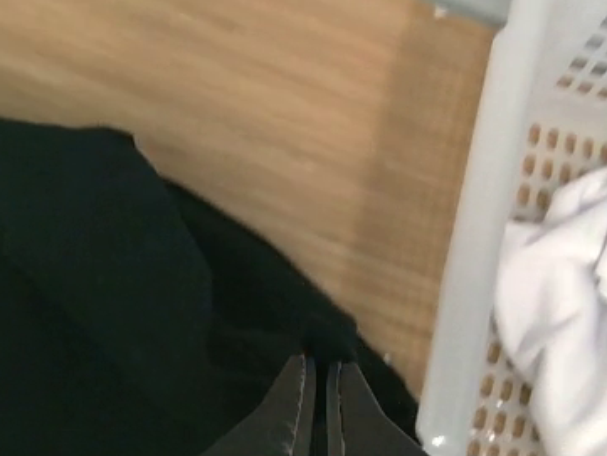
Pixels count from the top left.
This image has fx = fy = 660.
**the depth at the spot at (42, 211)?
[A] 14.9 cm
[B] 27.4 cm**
[B] 27.4 cm

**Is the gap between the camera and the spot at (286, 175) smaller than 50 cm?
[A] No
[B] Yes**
[B] Yes

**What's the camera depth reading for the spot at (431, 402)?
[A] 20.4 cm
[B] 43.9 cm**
[A] 20.4 cm

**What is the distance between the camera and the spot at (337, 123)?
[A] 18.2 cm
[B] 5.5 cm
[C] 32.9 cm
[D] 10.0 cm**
[C] 32.9 cm

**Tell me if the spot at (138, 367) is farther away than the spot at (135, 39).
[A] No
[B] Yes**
[A] No

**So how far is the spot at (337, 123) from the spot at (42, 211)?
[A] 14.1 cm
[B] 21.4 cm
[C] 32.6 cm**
[A] 14.1 cm

